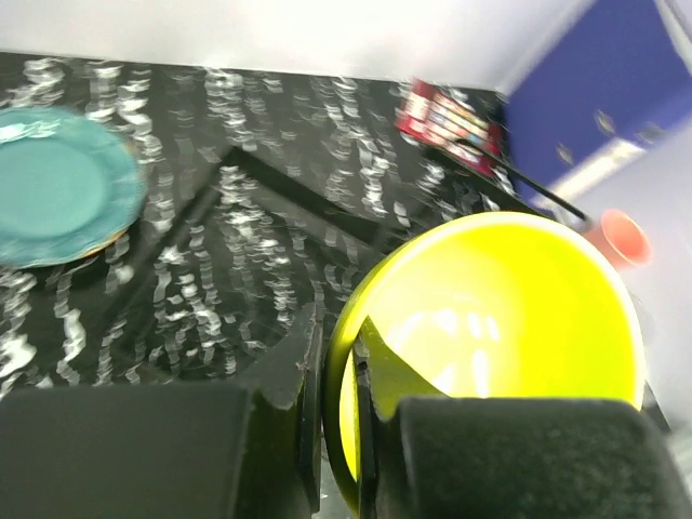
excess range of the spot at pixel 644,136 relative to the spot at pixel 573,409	57.8 centimeters
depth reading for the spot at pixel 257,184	61.2 centimeters
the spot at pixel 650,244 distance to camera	74.9 centimeters
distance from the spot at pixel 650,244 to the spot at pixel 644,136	23.2 centimeters
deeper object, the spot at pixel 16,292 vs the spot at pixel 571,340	the spot at pixel 16,292
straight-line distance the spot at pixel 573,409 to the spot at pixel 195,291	53.1 centimeters
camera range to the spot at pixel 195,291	52.2 centimeters
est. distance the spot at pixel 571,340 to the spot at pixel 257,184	52.3 centimeters
